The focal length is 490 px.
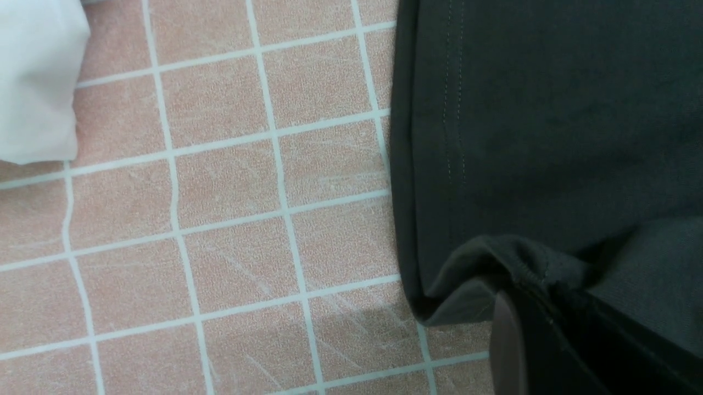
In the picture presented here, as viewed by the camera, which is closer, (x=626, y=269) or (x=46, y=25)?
(x=46, y=25)

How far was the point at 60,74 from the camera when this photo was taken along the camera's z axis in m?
0.181

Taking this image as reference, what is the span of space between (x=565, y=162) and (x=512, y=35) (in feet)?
0.202

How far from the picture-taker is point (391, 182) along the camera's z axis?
224mm

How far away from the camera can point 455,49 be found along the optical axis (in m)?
0.224

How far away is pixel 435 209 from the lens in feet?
0.713

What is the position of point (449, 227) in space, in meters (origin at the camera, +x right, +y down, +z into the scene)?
(0.042, 0.011, 0.216)

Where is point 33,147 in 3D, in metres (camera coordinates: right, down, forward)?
(-0.119, -0.021, 0.185)

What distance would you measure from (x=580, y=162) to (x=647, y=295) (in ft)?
0.199

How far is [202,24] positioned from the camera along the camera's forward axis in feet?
0.764

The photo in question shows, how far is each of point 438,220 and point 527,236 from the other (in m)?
0.039

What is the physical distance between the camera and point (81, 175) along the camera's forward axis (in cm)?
22.8

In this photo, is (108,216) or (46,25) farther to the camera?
(108,216)

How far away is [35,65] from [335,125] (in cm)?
11.6

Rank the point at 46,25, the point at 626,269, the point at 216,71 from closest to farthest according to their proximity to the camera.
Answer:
the point at 46,25 → the point at 626,269 → the point at 216,71

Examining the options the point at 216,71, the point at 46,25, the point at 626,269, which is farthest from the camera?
the point at 216,71

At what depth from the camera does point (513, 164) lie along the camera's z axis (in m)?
0.217

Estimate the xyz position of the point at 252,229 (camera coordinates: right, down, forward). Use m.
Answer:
(-0.046, 0.012, 0.225)

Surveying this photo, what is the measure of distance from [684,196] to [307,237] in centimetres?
16.4

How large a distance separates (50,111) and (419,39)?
155 mm

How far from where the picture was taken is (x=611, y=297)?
0.664 ft

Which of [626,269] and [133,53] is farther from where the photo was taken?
[133,53]

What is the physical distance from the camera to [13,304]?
22.5cm
